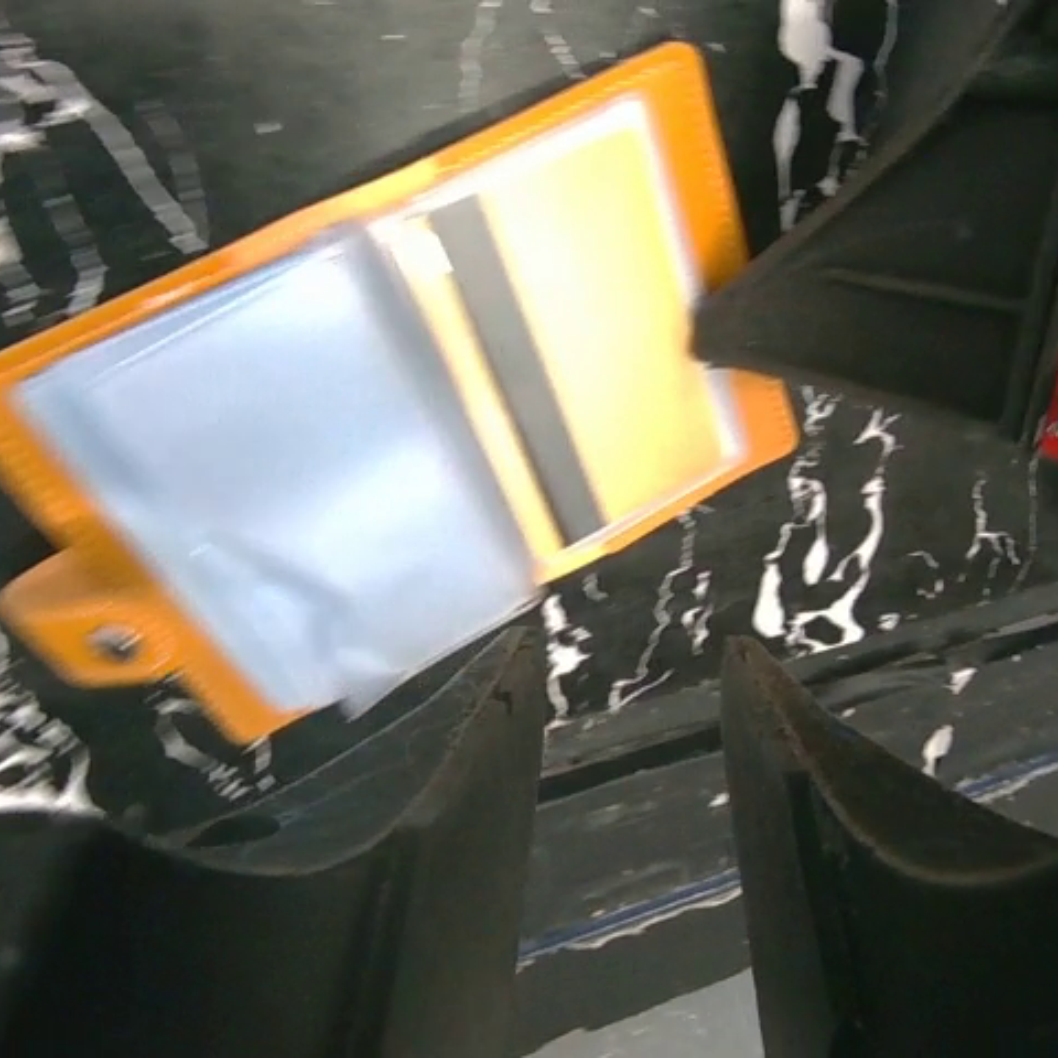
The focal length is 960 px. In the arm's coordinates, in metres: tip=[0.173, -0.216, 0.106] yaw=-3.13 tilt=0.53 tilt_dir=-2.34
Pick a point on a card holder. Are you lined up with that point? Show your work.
Card holder: pixel (375, 419)
Spot straight below the gripper: (496, 458)
Gap right in the picture ≈ -0.025 m
Gap up in the picture ≈ 0.013 m
Picture right, in the arm's axes = (cos(yaw), sin(yaw)) = (cos(-3.13), sin(-3.13)) = (-1.000, -0.012)
Picture up, in the arm's axes = (-sin(yaw), cos(yaw)) = (0.012, -1.000)
Move = gap right * picture right + gap up * picture up = -0.025 * (-1.000, -0.012) + 0.013 * (0.012, -1.000) = (0.025, -0.013) m
Goal = tip + move = (0.173, -0.216) + (0.025, -0.013) = (0.198, -0.229) m
Distance to move = sqrt(0.025^2 + (-0.013)^2) = 0.028 m
Lined up (within 0.02 m)? 0.028 >= 0.02, so no
